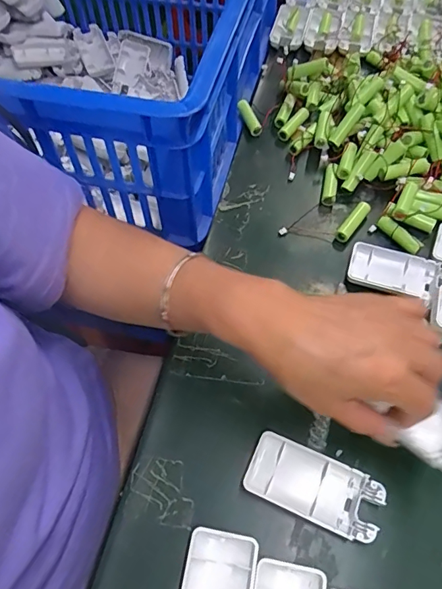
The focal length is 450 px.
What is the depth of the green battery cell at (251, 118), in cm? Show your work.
Edges: (238, 100), (259, 135)
True size ≈ 4.7 cm
Apparent size = √((259 - 238)² + (135 - 100)²) = 41 px
Depth = focal length × true size / apparent size = 450 × 4.7 / 41 = 51.6 cm
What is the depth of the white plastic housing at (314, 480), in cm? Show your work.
Edges: (246, 468), (379, 529)
True size ≈ 10.5 cm
Apparent size = √((379 - 246)² + (529 - 468)²) = 146 px
Depth = focal length × true size / apparent size = 450 × 10.5 / 146 = 32.4 cm
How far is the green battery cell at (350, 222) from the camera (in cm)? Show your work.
Edges: (367, 202), (337, 241)
True size ≈ 4.9 cm
Apparent size = √((367 - 337)² + (241 - 202)²) = 49 px
Depth = focal length × true size / apparent size = 450 × 4.9 / 49 = 45.0 cm
